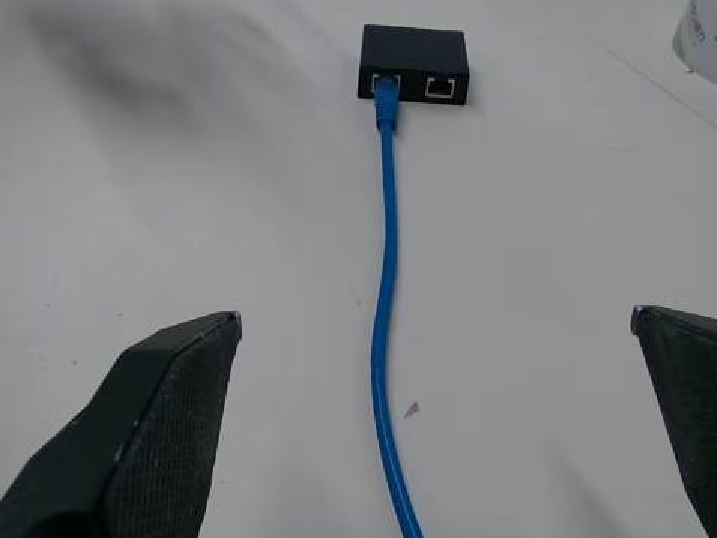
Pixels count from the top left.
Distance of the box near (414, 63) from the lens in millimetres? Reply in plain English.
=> From the viewpoint of this photo, the box near (414, 63) is 296 millimeters away.
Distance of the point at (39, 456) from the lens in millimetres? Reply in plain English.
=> From the viewpoint of this photo, the point at (39, 456) is 62 millimeters away.
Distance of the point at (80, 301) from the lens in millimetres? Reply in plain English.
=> From the viewpoint of this photo, the point at (80, 301) is 210 millimeters away.
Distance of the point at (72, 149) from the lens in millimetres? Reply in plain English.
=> From the viewpoint of this photo, the point at (72, 149) is 267 millimeters away.
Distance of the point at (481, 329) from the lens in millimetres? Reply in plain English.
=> From the viewpoint of this photo, the point at (481, 329) is 208 millimeters away.
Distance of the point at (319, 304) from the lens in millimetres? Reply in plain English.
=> From the viewpoint of this photo, the point at (319, 304) is 213 millimeters away.
